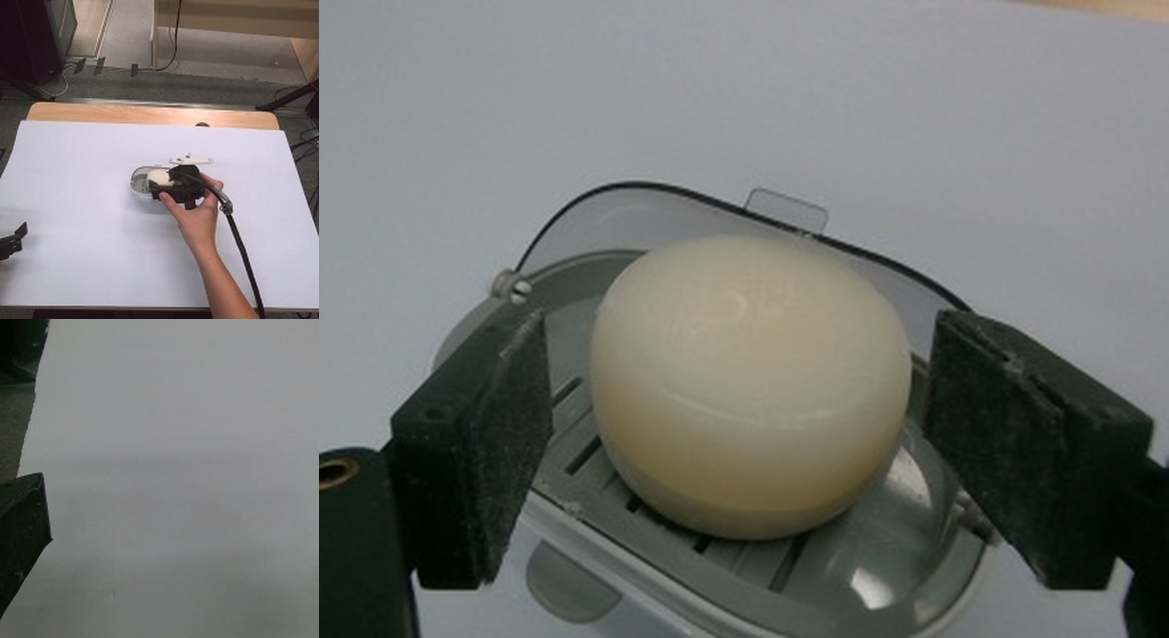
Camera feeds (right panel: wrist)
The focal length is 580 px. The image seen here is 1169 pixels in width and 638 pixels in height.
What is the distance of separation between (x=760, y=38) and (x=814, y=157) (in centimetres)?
8.3

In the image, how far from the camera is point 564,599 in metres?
0.15

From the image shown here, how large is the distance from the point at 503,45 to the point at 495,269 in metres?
0.15

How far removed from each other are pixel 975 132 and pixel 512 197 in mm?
186

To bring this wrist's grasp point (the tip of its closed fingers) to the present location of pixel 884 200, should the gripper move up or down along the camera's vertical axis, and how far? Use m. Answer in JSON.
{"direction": "up", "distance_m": 0.049}

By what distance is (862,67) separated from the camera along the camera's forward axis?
0.25 meters

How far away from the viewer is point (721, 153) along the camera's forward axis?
0.768 feet

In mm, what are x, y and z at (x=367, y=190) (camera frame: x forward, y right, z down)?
(247, -171, -59)

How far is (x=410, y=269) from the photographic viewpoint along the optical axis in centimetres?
22.0

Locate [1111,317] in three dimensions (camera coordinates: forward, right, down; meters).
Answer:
(0.181, 0.109, 0.000)

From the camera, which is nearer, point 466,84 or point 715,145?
point 715,145

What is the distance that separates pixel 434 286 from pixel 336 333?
41mm

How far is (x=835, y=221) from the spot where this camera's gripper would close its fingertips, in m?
0.11

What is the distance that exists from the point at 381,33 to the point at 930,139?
0.31 metres

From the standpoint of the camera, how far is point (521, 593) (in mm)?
153

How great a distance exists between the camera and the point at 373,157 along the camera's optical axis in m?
0.26

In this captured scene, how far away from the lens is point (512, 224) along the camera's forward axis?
0.741ft

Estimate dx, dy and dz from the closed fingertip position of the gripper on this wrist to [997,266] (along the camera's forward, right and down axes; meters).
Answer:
(0.081, 0.083, -0.023)

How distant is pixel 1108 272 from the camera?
0.19m

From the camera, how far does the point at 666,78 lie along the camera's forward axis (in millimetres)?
263

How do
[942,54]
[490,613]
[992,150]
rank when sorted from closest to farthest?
[490,613] → [992,150] → [942,54]

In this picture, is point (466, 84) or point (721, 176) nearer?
point (721, 176)

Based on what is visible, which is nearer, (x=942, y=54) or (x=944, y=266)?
(x=944, y=266)

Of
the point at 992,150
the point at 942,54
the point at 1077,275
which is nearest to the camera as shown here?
the point at 1077,275

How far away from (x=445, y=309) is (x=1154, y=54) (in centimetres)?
28.9

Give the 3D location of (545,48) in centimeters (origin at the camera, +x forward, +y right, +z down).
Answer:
(28.7, -10.2, -13.9)

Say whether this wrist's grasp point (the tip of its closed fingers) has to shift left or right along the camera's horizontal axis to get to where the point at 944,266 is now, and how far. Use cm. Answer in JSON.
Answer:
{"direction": "right", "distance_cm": 6.7}
